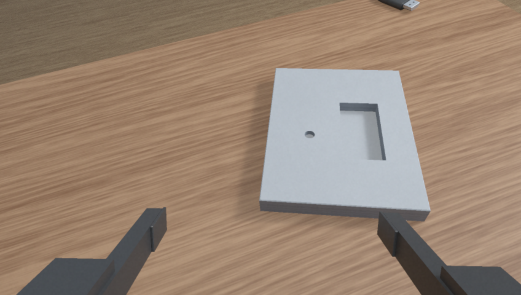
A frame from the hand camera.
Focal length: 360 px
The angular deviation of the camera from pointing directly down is 40 deg.
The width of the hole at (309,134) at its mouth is 0.7 cm.
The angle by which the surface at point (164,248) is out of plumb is 90 deg.
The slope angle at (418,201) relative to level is 0 deg.
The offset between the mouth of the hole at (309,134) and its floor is 0.4 cm.
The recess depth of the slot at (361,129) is 0.8 cm.
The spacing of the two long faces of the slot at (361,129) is 2.6 cm.
